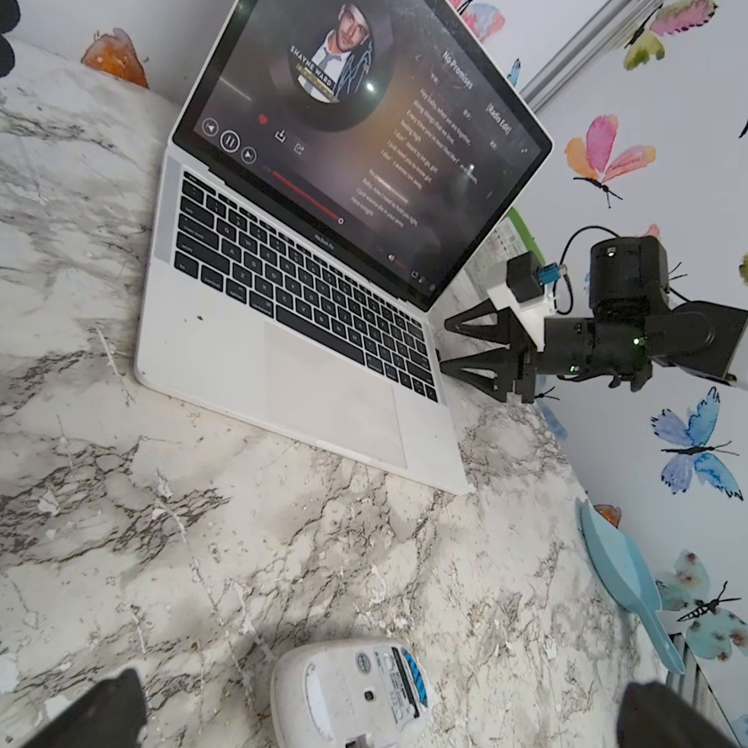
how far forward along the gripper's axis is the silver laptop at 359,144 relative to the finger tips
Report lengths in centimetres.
About 42.3 cm, forward only.
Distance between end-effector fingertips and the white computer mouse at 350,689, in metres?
The fingertips are 0.186 m from the white computer mouse at 350,689.
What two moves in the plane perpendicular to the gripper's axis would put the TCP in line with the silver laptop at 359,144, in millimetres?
The in-plane displacement from the gripper axis to the silver laptop at 359,144 amounts to 16 mm to the left and 84 mm up.
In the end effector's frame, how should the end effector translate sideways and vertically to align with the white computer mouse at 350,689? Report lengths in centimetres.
The in-plane displacement from the gripper axis to the white computer mouse at 350,689 amounts to 1.5 cm to the left and 14.8 cm down.
